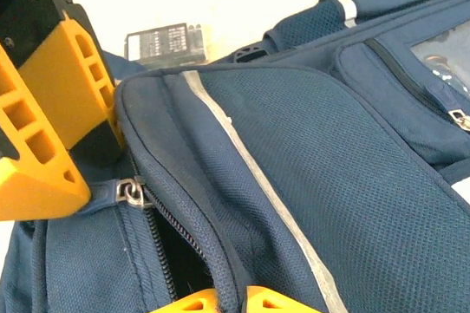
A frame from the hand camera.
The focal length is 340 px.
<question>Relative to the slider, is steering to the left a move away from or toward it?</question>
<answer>toward</answer>
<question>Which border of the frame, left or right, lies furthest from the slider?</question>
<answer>right</answer>
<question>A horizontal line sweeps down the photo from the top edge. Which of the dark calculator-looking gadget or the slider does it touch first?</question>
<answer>the dark calculator-looking gadget</answer>
